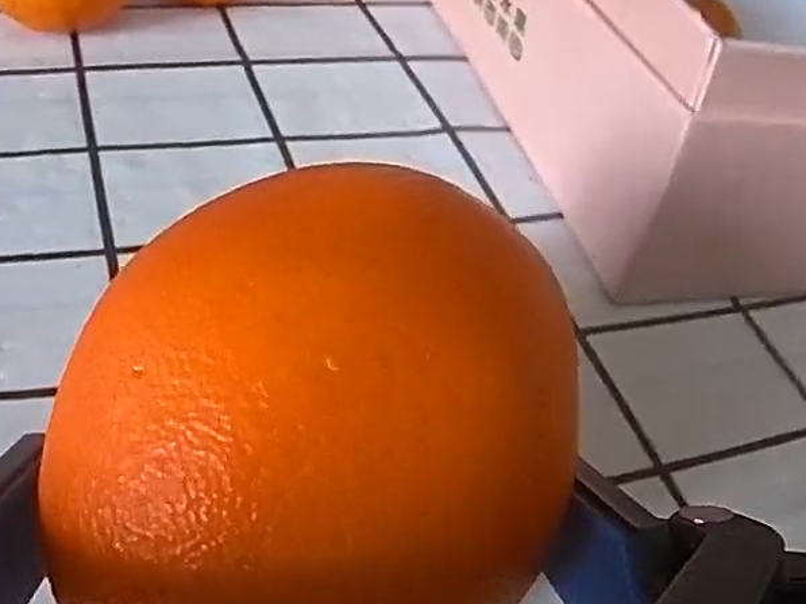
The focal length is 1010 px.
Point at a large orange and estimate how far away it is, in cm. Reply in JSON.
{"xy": [308, 453], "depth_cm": 9.8}
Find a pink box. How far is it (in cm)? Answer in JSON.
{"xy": [781, 161], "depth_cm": 20.1}
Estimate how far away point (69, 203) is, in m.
0.225
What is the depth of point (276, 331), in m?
0.103
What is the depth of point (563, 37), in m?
0.237
